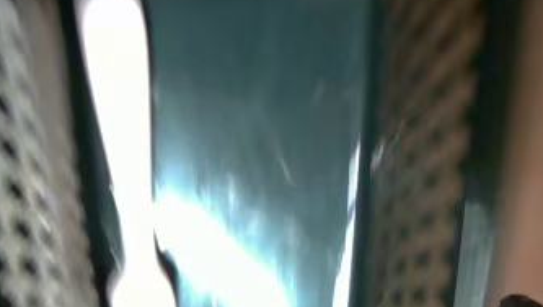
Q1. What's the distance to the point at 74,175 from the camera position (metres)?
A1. 0.192 m, roughly.

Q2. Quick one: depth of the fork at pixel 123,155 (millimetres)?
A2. The depth is 198 mm.

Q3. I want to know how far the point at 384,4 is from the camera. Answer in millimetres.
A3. Maybe 190 mm.

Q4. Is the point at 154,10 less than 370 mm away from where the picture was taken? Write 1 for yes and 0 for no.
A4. 1

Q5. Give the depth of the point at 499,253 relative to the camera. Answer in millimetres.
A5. 233 mm or so.

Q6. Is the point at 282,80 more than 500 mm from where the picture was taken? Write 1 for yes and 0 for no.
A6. 0

